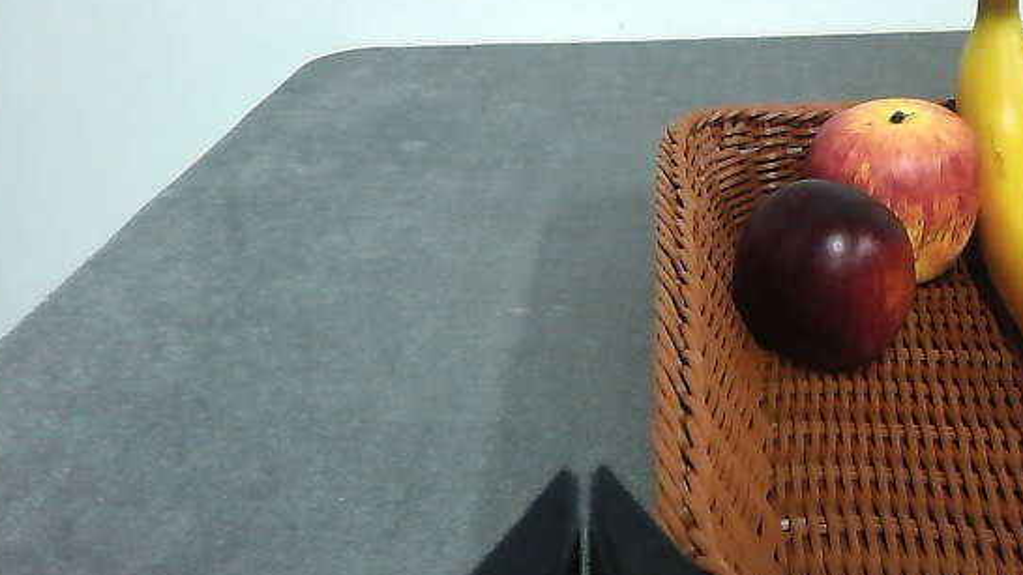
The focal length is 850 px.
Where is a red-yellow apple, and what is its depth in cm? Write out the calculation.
Location: (902, 148)
Edge pixels: (844, 110), (971, 229)
Span in pixels = sqrt((971 - 844)^2 + (229 - 110)^2) = 174 px
Physical span: about 6.8 cm
Depth = focal length * physical span / span in pixels = 850 * 6.8 / 174 = 33.2 cm
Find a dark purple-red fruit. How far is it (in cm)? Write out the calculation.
Location: (823, 265)
Edge pixels: (742, 232), (906, 314)
Span in pixels = sqrt((906 - 742)^2 + (314 - 232)^2) = 183 px
Physical span: about 6.3 cm
Depth = focal length * physical span / span in pixels = 850 * 6.3 / 183 = 29.3 cm
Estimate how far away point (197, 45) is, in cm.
71.7
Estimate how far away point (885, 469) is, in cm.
27.3
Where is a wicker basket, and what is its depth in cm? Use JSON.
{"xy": [952, 542], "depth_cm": 24.8}
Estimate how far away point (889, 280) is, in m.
0.289
